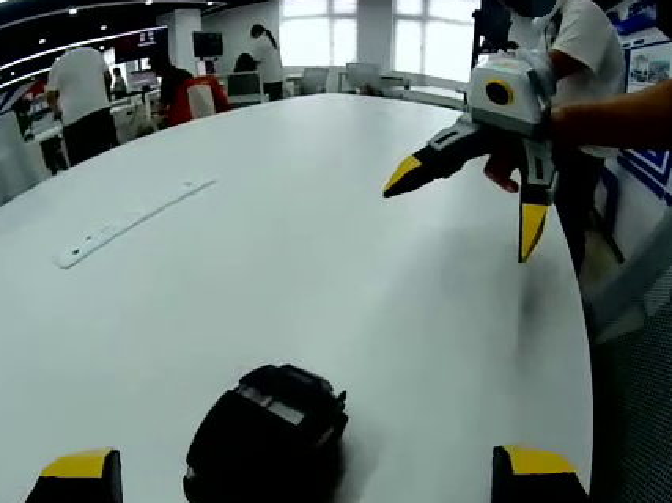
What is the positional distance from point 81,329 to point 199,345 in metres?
0.134

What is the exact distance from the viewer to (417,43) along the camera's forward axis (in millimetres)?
4936

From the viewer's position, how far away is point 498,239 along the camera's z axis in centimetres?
40.7

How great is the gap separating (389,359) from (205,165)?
1.788 ft

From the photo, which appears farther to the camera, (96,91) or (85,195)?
(96,91)

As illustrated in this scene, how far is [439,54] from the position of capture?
484.1 cm

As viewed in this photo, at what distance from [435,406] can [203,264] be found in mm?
264

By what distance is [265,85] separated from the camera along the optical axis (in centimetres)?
433.7

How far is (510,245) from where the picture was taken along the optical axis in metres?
0.397

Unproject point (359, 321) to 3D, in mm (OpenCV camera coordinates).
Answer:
(20, 58, 274)

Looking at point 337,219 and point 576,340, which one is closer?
point 576,340

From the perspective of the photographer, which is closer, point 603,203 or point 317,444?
point 317,444

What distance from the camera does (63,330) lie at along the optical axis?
0.239 metres

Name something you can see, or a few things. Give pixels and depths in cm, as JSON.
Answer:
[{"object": "tape measure", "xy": [266, 451], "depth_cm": 10.5}]

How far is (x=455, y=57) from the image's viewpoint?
472.8 cm

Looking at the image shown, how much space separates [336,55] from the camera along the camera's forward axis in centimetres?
564.6

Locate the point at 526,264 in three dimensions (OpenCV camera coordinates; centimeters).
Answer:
(23.3, 1.0, 36.1)

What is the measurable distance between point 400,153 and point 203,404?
2.147 feet
